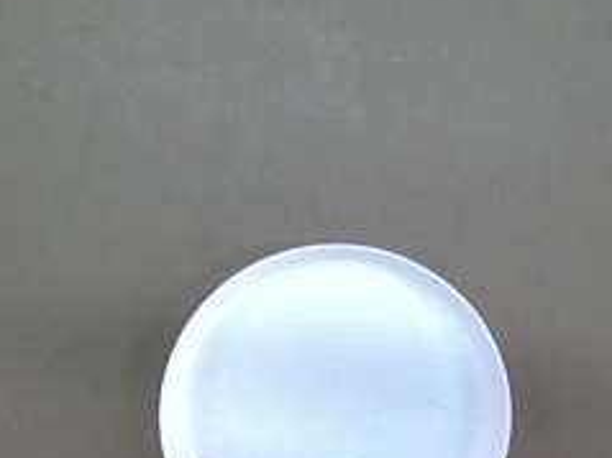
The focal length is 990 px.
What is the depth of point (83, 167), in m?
0.51
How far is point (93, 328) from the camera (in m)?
0.53
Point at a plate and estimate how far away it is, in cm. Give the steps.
Location: (334, 392)
Edge pixels: (160, 417), (510, 417)
Apparent span = 510 − 160 = 350 px
Real span ≈ 18.5 cm
Distance = focal length × real span ÷ apparent span = 990 × 18.5 ÷ 350 = 52.3 cm
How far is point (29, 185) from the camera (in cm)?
51.6
